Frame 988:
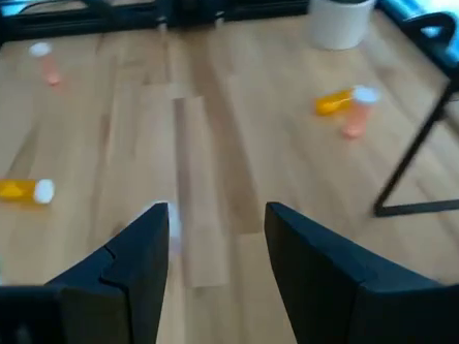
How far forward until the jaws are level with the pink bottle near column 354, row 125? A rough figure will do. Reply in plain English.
31 centimeters in the pointing direction.
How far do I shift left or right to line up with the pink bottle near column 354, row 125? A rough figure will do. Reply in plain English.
From here, 19 centimeters right.
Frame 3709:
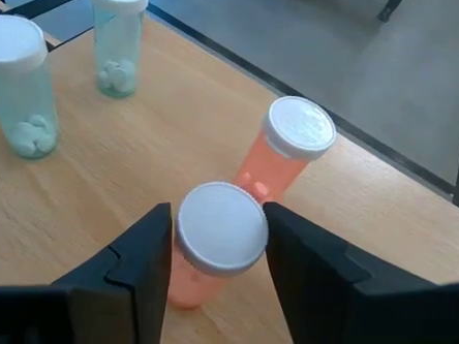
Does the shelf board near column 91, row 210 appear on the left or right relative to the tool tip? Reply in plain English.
Going by the photo, left.
